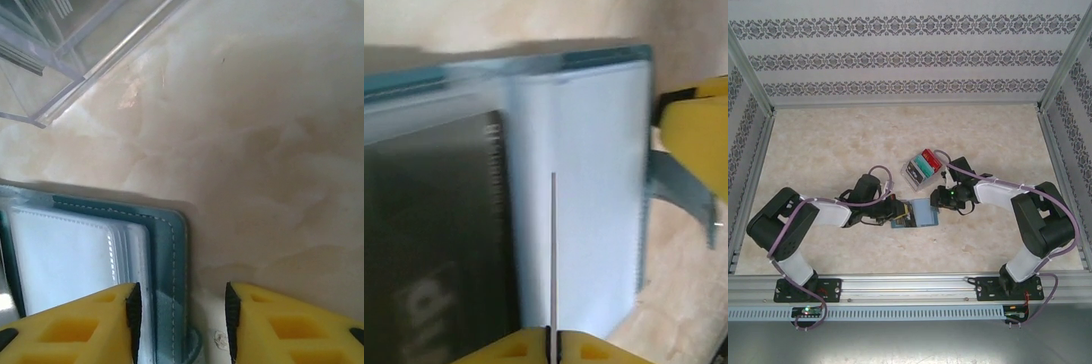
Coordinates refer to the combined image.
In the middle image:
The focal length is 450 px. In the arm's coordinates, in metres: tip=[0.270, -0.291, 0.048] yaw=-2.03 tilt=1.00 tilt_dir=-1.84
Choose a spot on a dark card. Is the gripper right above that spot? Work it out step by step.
Dark card: pixel (379, 279)
Spot straight below the gripper: (465, 316)
Error right in the image ≈ -0.021 m
Error up in the image ≈ 0.018 m
Image right, in the arm's axes = (cos(yaw), sin(yaw)) = (cos(-2.03), sin(-2.03)) = (-0.443, -0.896)
Image up, in the arm's axes = (-sin(yaw), cos(yaw)) = (0.896, -0.443)
Move = error right × image right + error up × image up = -0.021 × (-0.443, -0.896) + 0.018 × (0.896, -0.443) = (0.025, 0.011) m
Goal = tip + move = (0.270, -0.291) + (0.025, 0.011) = (0.295, -0.280) m
Distance to move = √(0.025² + 0.011²) = 0.027 m
Lined up (within 0.02 m)? 0.027 ≥ 0.02, so no
